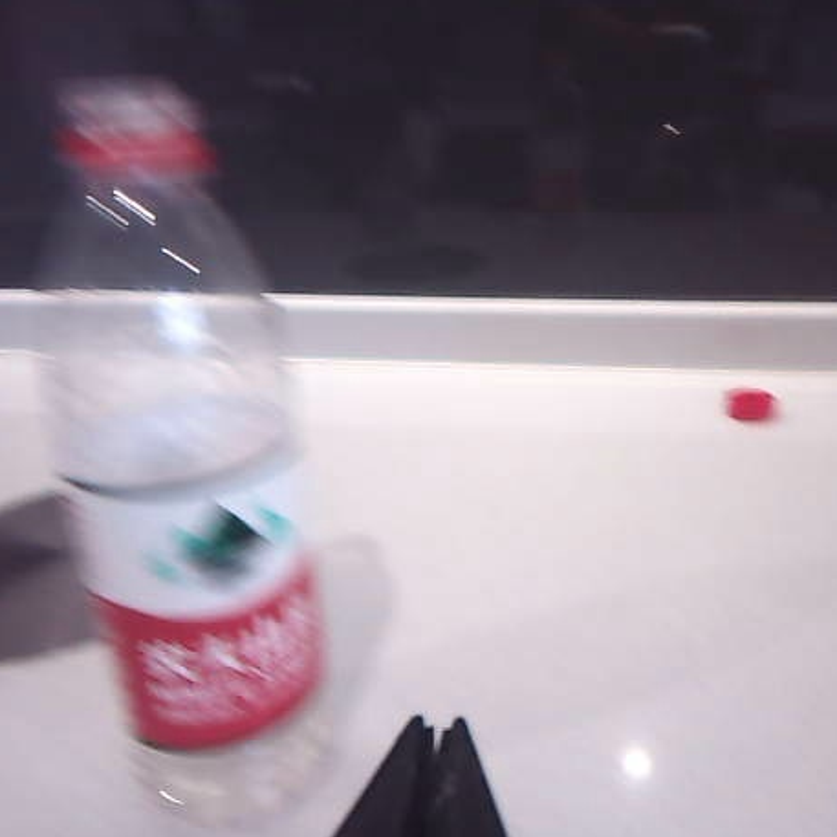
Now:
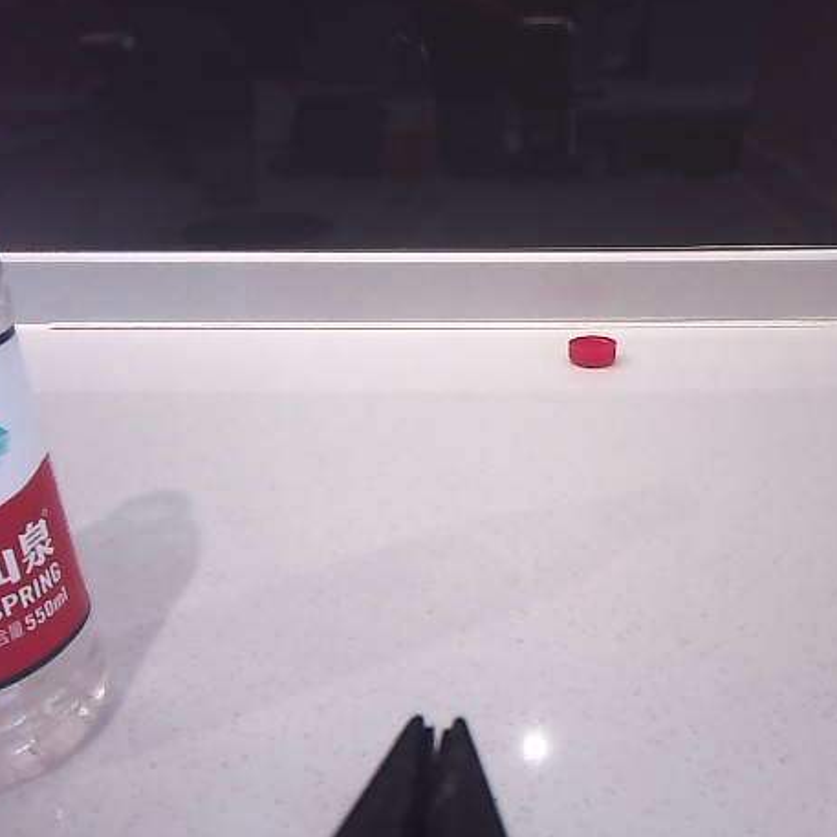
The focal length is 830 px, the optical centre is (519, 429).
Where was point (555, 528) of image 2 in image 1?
[720, 598]
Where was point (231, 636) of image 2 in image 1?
[429, 687]
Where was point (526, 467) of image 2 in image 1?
[687, 530]
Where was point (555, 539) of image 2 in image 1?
[721, 610]
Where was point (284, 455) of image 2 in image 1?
[459, 503]
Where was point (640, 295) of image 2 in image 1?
[795, 346]
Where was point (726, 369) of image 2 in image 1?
out of view
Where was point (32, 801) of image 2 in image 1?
[276, 832]
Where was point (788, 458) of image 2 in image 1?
out of view
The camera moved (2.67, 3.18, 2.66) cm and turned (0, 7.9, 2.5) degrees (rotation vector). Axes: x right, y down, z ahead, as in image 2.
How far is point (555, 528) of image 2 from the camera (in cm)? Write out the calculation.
Match in image 1: (720, 598)
Lens distortion: small
With the camera's turn undone = (720, 598) rotated by (0, -7.9, -2.5) degrees = (609, 588)
Disparity in y = 588 - 528 = 60 px
Pixels from centre = 588 - 429 = 159 px
Depth = (focal length · move down - pixels from centre · move ahead) / disparity = (830 · 3.18 - 159 · 2.66) / 60 = (2639.4 - 422.94) / 60 = 2216.46 / 60 = 36.9 cm
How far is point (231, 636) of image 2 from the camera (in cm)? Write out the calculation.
Match in image 1: (429, 687)
Lens distortion: small
With the camera's turn undone = (429, 687) rotated by (0, -7.9, -2.5) degrees = (323, 700)
Disparity in x = 323 - 231 = 92 px
Pixels from centre = 323 - 519 = -196 px
Depth = (focal length · move right - pixels from centre · move ahead) / disparity = (830 · 2.67 - (-196) · 2.66) / 92 = (2216.1 - (-521.36)) / 92 = 2737.46 / 92 = 29.8 cm
